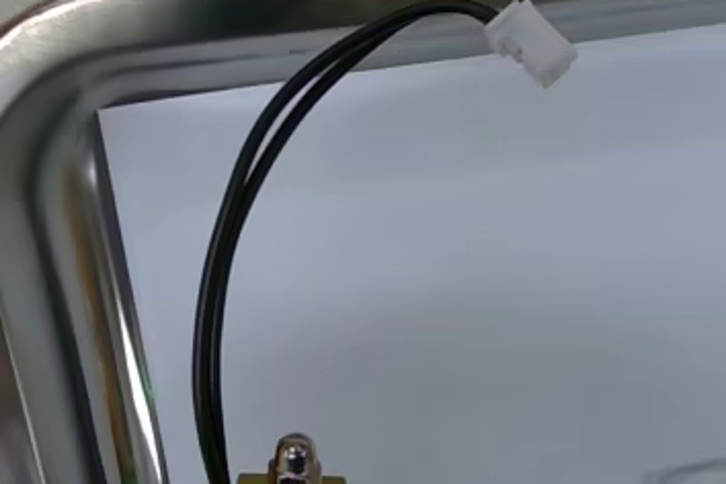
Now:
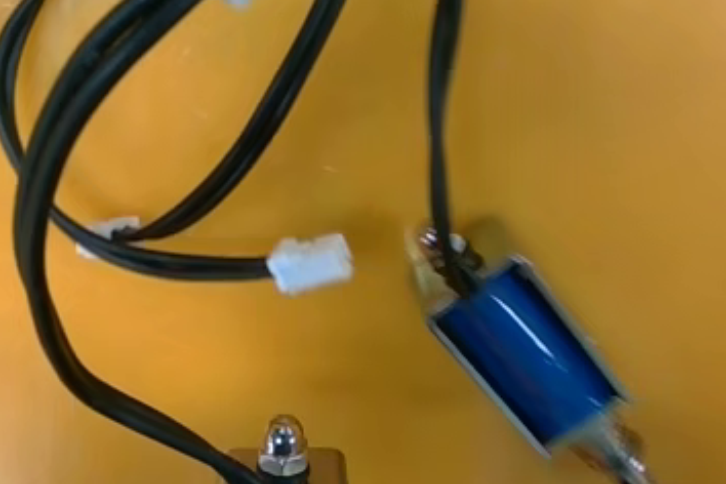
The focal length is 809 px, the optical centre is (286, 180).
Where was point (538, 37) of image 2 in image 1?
out of view
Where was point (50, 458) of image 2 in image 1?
out of view
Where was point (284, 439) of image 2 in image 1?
moved
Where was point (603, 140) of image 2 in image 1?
out of view
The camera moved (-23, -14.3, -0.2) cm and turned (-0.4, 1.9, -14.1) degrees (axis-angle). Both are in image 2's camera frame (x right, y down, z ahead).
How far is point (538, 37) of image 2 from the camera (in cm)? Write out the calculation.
In image 1: out of view, so can't triangulate
Depth by eye ≈ 10.9 cm
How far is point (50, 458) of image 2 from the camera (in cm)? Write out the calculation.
In image 1: out of view, so can't triangulate
Depth by eye ≈ 12.3 cm
